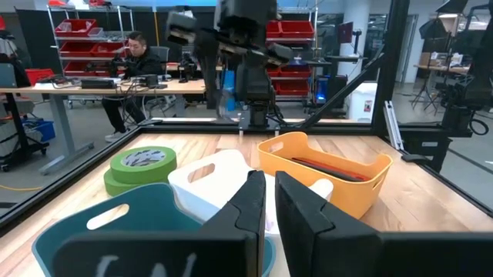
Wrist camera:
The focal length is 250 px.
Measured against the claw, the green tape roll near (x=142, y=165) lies left.
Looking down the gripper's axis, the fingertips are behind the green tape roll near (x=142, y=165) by 31.2 centimeters.
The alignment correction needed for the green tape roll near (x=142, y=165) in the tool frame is 20.5 centimeters left and 14.0 centimeters down.
